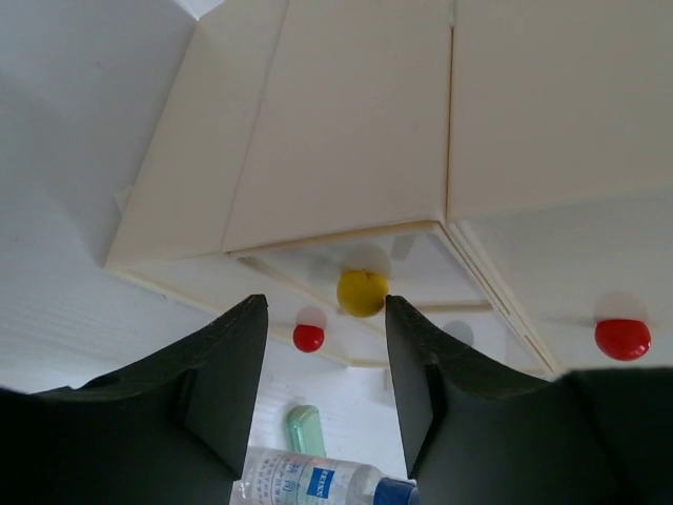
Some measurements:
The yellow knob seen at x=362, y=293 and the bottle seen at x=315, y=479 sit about 12.5 cm from each other.
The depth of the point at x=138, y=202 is 19.5 cm.
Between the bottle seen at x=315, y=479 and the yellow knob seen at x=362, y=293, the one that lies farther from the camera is the bottle.
